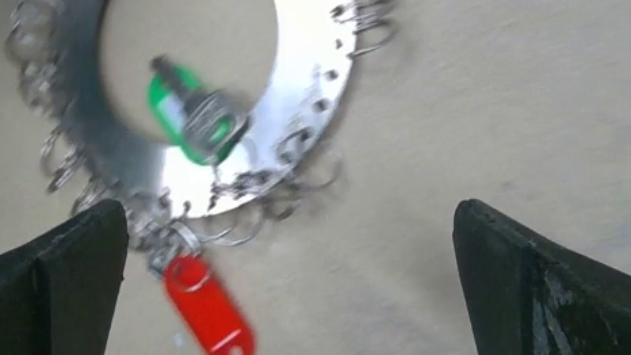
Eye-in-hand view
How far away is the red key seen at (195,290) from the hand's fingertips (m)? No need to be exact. About 0.09 m straight-line.
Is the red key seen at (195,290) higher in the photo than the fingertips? No.
